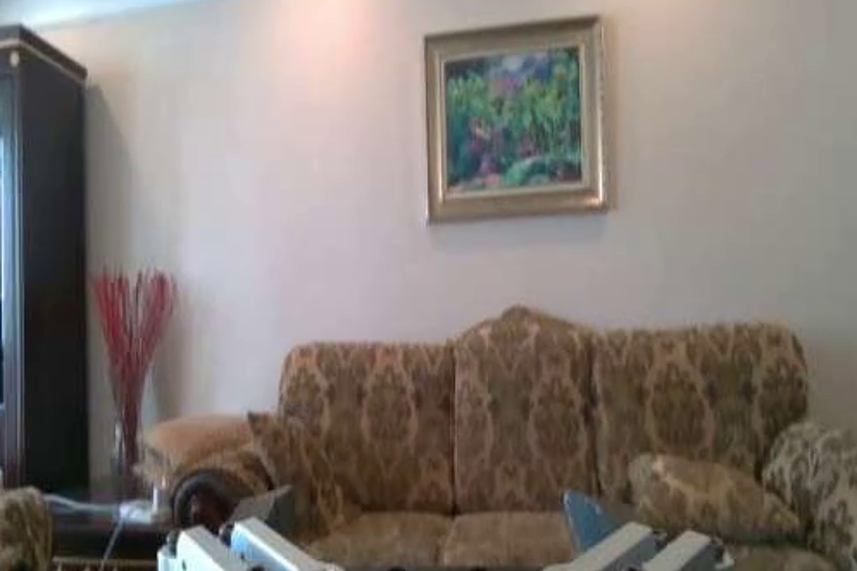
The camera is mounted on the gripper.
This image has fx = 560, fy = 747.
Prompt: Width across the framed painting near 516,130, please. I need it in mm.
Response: 789 millimeters

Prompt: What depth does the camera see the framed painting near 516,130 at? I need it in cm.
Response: 259.7 centimeters

